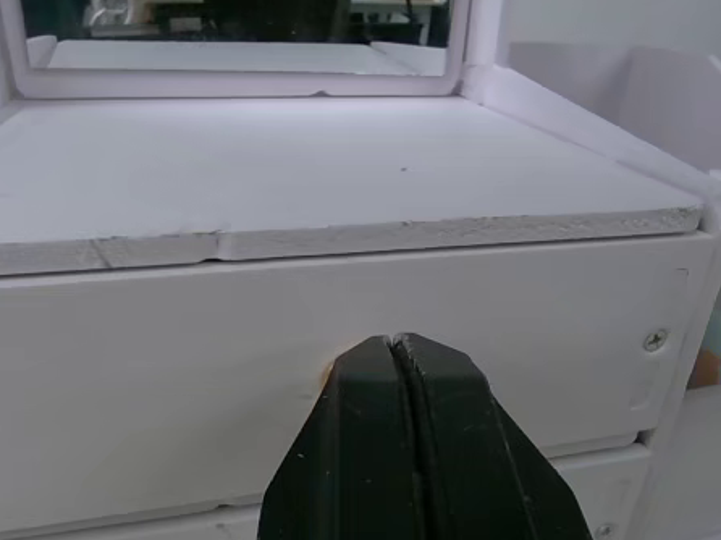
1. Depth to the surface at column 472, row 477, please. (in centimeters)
About 6.3 cm.
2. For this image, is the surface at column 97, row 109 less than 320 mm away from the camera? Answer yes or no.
Yes.
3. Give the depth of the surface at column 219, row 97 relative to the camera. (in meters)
About 0.214 m.
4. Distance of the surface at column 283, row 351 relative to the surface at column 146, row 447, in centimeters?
About 3.2 cm.
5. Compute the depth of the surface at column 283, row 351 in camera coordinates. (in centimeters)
About 11.5 cm.
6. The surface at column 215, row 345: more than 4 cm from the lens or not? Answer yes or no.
Yes.
